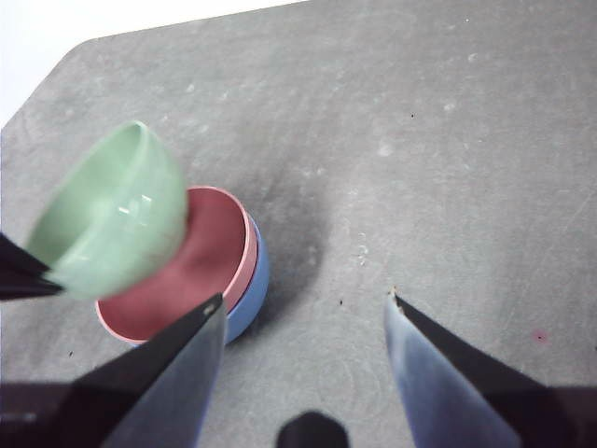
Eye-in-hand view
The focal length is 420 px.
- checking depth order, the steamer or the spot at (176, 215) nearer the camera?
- no steamer in this image
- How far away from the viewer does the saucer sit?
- not in this picture
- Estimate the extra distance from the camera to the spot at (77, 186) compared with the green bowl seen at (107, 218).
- 107 mm
